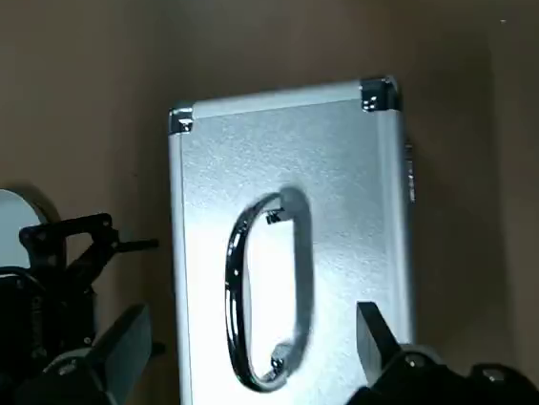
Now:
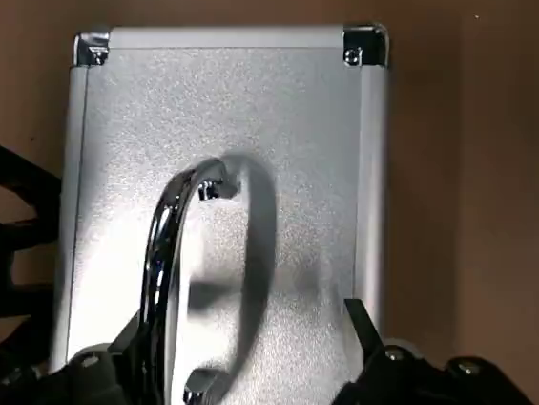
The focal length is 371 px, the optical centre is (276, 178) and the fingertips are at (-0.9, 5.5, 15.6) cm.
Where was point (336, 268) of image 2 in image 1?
[373, 266]
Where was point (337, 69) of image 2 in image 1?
[358, 115]
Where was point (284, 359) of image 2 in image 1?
[340, 335]
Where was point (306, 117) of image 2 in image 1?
[339, 154]
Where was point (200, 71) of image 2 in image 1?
[259, 128]
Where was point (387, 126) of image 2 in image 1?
[402, 154]
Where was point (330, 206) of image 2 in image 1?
[363, 221]
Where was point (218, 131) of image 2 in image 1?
[276, 171]
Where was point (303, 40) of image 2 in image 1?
[331, 96]
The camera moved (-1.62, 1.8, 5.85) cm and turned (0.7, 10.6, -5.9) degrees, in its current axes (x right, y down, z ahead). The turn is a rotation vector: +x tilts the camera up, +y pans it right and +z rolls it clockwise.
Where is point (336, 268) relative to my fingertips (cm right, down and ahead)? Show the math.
Same point in image 1: (373, 266)
Lens distortion: small
With the camera's turn undone = (373, 266) rotated by (-0.7, -10.6, 5.9) degrees = (293, 274)
Parallax in x = 293 - 336 = -43 px
Pixels from centre = 293 - 276 = 17 px
Depth = (focal length * move right - pixels from centre * move ahead) / parallax = (371 * (-1.62) - 17 * 5.85) / (-43) = (-601.02 - 99.45) / (-43) = -700.47 / (-43) = 16.3 cm
Right of the camera = (x - centre x) * depth / focal length = (336 - 276) * 16.3 / 371 = 2.6 cm
Down from the camera = (y - centre y) * depth / focal length = (268 - 178) * 16.3 / 371 = 4.0 cm
From the fingertips = (right, down, depth) - fingertips = (2.6, 4.0, 16.3) - (-0.9, 5.5, 15.6) = (3.5, -1.5, 0.7) cm
Would the fingertips close on that exact spot? maybe
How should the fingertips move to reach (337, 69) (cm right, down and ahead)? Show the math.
Same point in image 1: (358, 115)
Lens distortion: small
With the camera's turn undone = (358, 115) rotated by (-0.7, -10.6, 5.9) degrees = (294, 126)
Parallax in y = 126 - 69 = 57 px
Pixels from centre = 126 - 178 = -52 px
Depth = (focal length * move down - pixels from centre * move ahead) / parallax = (371 * 1.8 - (-52) * 5.85) / 57 = (667.8 - (-304.2)) / 57 = 972 / 57 = 17.1 cm
Right of the camera = (x - centre x) * depth / focal length = (337 - 276) * 17.1 / 371 = 2.8 cm
Down from the camera = (y - centre y) * depth / focal length = (69 - 178) * 17.1 / 371 = -5.0 cm
From the fingertips = (right, down, depth) - fingertips = (2.8, -5.0, 17.1) - (-0.9, 5.5, 15.6) = (3.7, -10.5, 1.5) cm
Would the fingertips close on that exact spot? no
